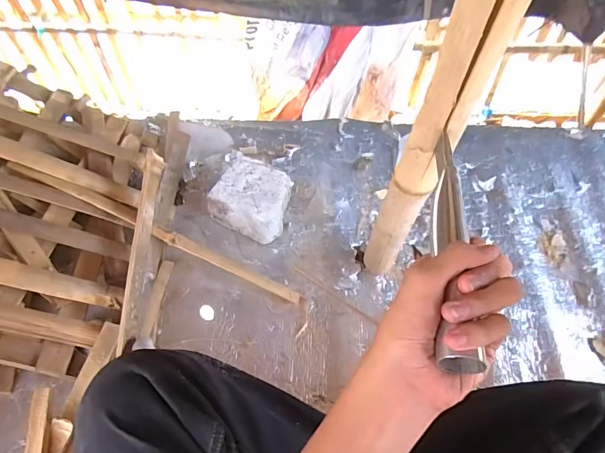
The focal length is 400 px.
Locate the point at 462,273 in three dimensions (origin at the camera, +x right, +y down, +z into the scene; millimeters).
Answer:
(116, 34, 306)

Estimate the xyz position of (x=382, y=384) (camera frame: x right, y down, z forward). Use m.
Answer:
(0.057, 0.113, 0.295)

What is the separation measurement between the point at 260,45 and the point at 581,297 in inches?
43.11

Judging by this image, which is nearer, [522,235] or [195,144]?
[522,235]

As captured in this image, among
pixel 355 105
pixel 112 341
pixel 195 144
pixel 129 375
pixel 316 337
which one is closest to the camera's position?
pixel 129 375

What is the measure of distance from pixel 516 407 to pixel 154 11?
1.575m

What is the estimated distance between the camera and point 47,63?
5.238 ft

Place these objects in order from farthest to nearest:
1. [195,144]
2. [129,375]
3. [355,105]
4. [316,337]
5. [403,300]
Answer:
[355,105], [195,144], [316,337], [129,375], [403,300]

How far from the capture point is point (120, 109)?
177.1 centimetres

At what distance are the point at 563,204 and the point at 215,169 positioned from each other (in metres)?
0.665

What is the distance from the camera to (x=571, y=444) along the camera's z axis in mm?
422

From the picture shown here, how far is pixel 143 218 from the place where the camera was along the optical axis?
24.52 inches

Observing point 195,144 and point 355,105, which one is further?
point 355,105

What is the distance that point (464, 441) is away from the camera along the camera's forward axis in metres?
0.438

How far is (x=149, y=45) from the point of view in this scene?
4.804 feet

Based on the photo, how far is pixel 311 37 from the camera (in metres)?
1.244

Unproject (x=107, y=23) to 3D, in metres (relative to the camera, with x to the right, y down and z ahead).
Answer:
(-0.701, -0.731, 1.397)

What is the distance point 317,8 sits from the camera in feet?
3.712

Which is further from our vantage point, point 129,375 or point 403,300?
point 129,375

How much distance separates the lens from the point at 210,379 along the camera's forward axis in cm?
42.3

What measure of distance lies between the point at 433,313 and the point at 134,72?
168.7 centimetres

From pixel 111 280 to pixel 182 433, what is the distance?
1.047ft

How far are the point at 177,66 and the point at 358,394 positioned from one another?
1569mm
